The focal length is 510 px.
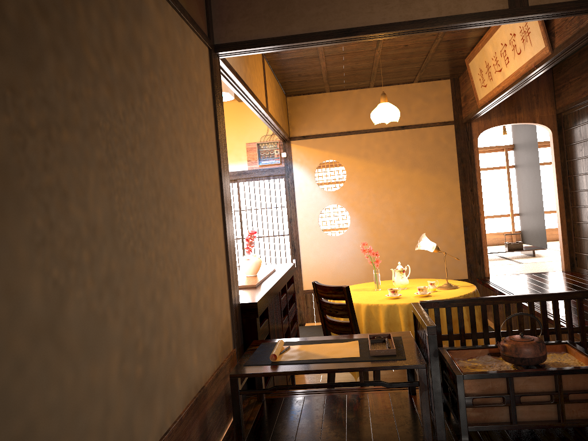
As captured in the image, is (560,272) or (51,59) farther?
(560,272)

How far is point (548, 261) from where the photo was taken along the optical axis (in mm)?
7548

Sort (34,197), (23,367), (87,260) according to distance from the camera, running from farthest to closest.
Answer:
(87,260)
(34,197)
(23,367)

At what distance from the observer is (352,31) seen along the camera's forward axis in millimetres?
2859

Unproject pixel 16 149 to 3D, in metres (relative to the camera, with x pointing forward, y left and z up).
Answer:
(1.10, 0.60, 0.12)

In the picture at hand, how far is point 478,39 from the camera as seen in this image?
16.6 feet

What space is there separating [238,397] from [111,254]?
1117 mm

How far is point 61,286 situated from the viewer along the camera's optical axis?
122 centimetres

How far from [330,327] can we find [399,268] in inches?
49.5

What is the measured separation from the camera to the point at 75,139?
1.35 meters

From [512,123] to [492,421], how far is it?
516cm

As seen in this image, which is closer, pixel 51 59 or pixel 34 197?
pixel 34 197

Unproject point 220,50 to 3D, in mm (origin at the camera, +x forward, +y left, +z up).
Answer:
(2940, 426, 898)

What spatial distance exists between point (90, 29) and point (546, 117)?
20.7 ft

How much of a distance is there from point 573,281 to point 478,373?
4.34 meters

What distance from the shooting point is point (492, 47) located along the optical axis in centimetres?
479

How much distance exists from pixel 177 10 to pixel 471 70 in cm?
419

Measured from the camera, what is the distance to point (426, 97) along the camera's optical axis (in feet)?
21.7

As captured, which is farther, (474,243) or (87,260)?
(474,243)

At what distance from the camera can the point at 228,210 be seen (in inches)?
116

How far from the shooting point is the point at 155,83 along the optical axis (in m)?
1.98

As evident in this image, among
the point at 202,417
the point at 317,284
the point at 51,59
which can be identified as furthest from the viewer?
the point at 317,284

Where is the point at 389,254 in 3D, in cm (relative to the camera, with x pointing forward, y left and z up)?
(667, -125, -63)
